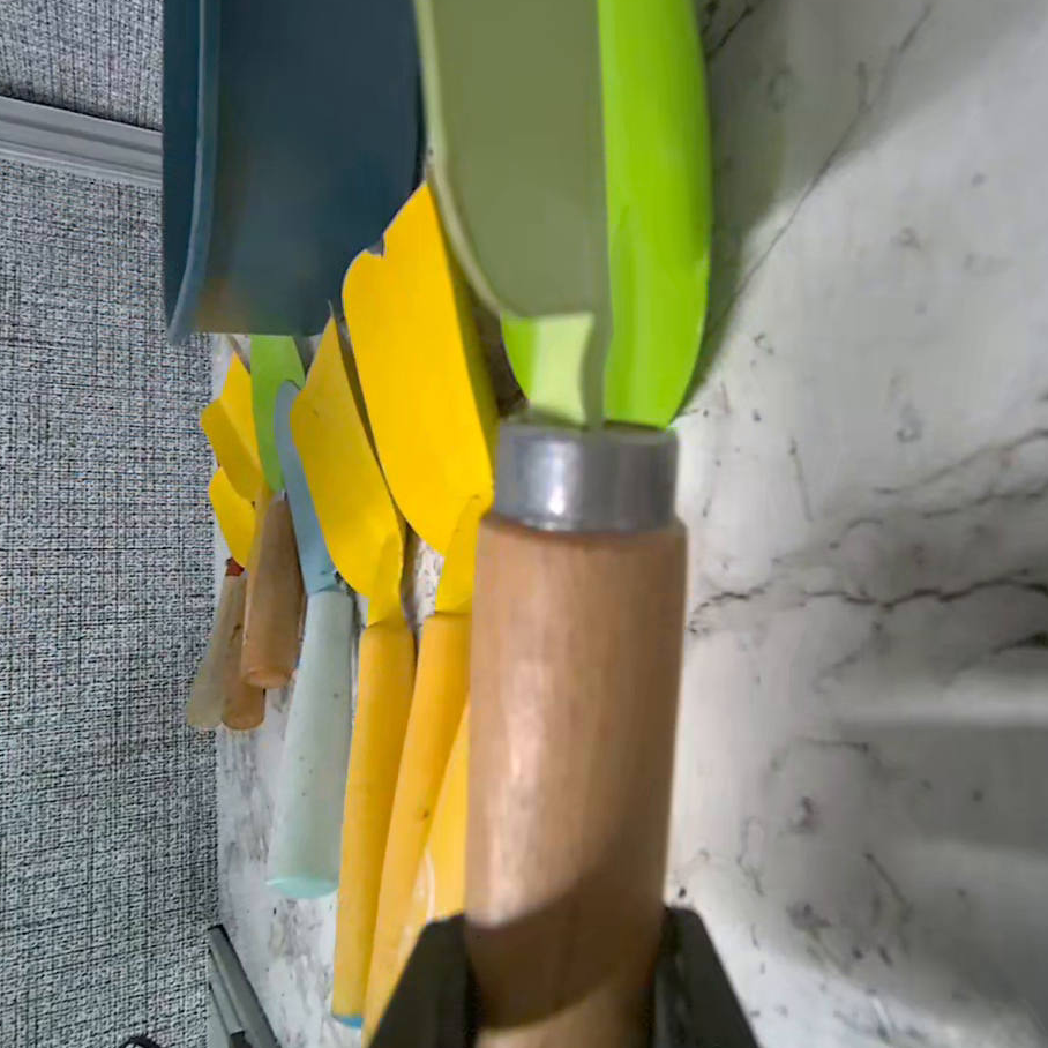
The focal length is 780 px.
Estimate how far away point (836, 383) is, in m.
0.11
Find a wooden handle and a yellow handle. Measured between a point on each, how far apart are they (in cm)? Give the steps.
Wooden handle: pixel (578, 597), depth ≈ 7.1 cm
Yellow handle: pixel (387, 645), depth ≈ 24.8 cm
Offset in the image plane ≈ 6.3 cm
Depth offset = 24.8 − 7.1 = 17.7 cm
Total distance = √(offset in the image plane² + depth offset²) = √(6.3² + 17.7²) = 18.8 cm
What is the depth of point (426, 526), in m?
0.22
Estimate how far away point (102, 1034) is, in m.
0.70
